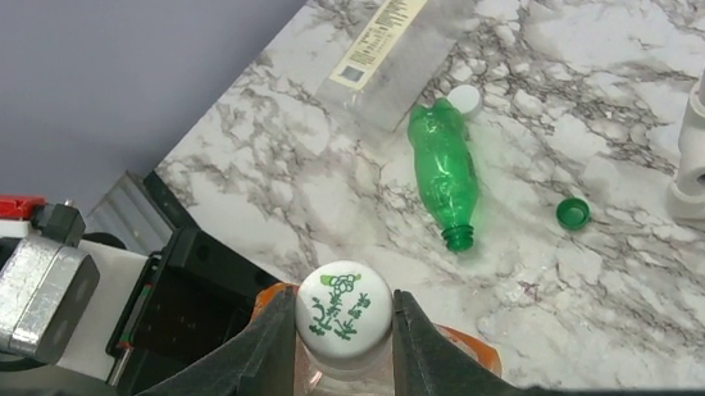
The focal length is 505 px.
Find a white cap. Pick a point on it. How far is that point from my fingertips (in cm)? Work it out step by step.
Where the fingertips would meet: at (349, 304), depth ~ 14.9 cm
White cap: at (343, 302), depth ~ 13.9 cm
Forward = object depth - fingertip depth = 13.9 - 14.9 = -1.0 cm
Right of the fingertips ~ -0.1 cm
Down from the fingertips ~ -0.2 cm
Straight-line distance = sqrt(forward**2 + right**2 + down**2) = sqrt((-1.0)**2 + (-0.1)**2 + (-0.2)**2) = 1.0 cm
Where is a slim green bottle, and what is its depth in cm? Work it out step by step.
Location: (442, 177)
Edges: (429, 106), (464, 251)
Size in the image = sqrt((464 - 429)**2 + (251 - 106)**2) = 149 px
Actual size ~ 15.6 cm
Distance = focal length * actual size / size in the image = 505 * 15.6 / 149 = 52.9 cm
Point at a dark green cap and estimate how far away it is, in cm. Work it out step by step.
Location: (572, 213)
Edges: (561, 201), (585, 226)
Size in the image = sqrt((585 - 561)**2 + (226 - 201)**2) = 35 px
Actual size ~ 3.2 cm
Distance = focal length * actual size / size in the image = 505 * 3.2 / 35 = 46.2 cm
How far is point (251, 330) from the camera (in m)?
0.109
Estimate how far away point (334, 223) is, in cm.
58.9
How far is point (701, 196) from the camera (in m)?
0.402
